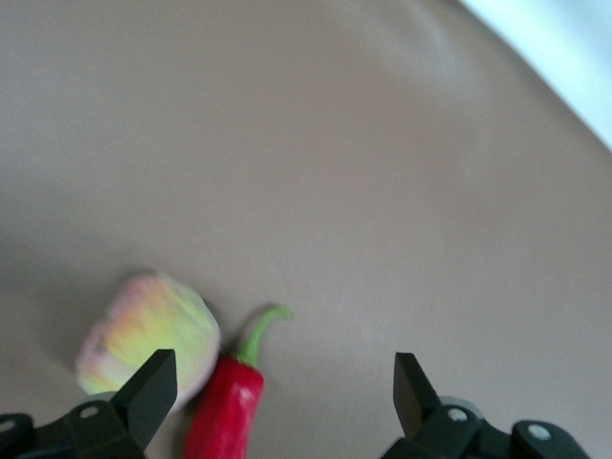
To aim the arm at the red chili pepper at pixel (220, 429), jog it 4.7 cm left and 7.0 cm down.
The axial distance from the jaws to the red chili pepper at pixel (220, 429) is 6.7 cm.
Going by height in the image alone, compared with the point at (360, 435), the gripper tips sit higher.
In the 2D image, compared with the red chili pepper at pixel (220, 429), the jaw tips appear higher.
